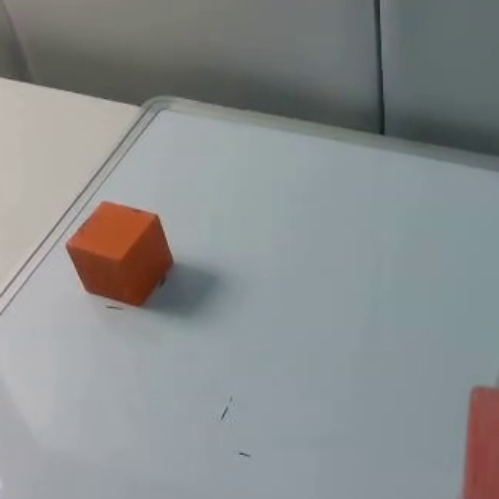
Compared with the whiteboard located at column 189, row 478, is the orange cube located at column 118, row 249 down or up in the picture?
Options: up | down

up

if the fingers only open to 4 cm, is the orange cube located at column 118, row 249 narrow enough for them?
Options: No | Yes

No

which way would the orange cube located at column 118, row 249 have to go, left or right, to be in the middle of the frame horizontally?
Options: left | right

right

